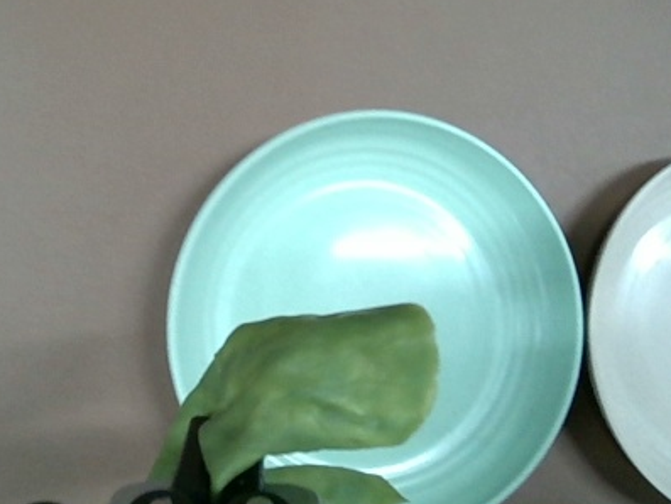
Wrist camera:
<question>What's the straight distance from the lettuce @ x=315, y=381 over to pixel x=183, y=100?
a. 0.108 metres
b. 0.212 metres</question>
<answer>b. 0.212 metres</answer>
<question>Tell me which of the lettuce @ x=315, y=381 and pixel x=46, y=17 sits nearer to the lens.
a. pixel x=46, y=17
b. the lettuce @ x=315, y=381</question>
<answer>b. the lettuce @ x=315, y=381</answer>
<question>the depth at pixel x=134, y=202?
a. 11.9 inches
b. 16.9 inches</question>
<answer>a. 11.9 inches</answer>
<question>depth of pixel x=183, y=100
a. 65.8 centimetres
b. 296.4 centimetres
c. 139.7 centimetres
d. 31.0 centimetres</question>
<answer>d. 31.0 centimetres</answer>
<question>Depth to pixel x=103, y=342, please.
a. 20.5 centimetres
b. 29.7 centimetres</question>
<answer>b. 29.7 centimetres</answer>
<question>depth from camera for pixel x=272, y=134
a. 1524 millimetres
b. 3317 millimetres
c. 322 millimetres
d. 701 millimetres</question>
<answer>c. 322 millimetres</answer>
